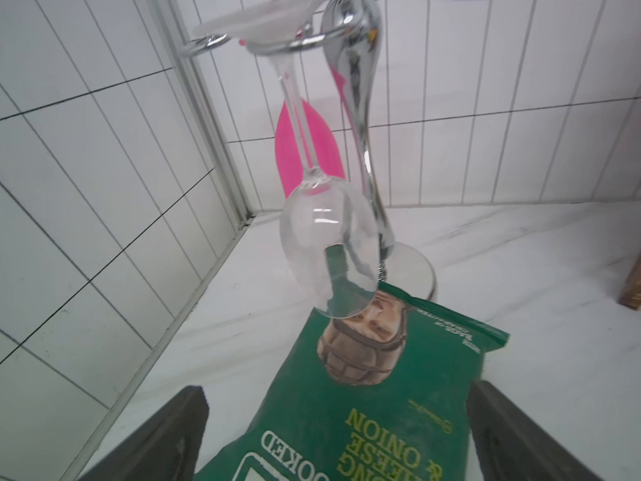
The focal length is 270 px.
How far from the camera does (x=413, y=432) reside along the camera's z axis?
0.193 meters

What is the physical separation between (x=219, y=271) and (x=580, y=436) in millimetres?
445

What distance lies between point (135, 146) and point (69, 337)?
0.888 feet

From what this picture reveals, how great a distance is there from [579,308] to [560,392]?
4.02 inches

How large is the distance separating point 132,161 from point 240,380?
356 millimetres

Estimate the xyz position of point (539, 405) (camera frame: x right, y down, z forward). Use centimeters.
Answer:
(19.0, 13.4, 22.9)

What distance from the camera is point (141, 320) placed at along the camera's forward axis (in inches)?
16.14

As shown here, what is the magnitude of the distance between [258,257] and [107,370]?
234 mm

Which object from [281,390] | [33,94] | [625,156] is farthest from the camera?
[625,156]

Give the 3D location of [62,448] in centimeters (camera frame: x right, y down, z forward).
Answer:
(-26.4, 19.9, 28.0)

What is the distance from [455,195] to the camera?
477 millimetres

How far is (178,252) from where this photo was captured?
49.3cm

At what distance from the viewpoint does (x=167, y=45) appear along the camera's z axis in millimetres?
399

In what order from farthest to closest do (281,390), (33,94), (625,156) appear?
(625,156) > (33,94) > (281,390)

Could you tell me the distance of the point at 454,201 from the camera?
482mm

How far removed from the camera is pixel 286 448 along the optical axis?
0.181 metres

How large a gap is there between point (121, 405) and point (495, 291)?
44.2 cm

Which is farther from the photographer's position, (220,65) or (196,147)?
(196,147)

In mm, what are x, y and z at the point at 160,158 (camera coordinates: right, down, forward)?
(-275, -132, 470)

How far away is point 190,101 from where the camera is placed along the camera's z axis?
44.1cm

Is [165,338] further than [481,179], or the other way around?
[481,179]

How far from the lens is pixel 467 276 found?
1.126 ft

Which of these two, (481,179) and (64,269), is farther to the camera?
(481,179)
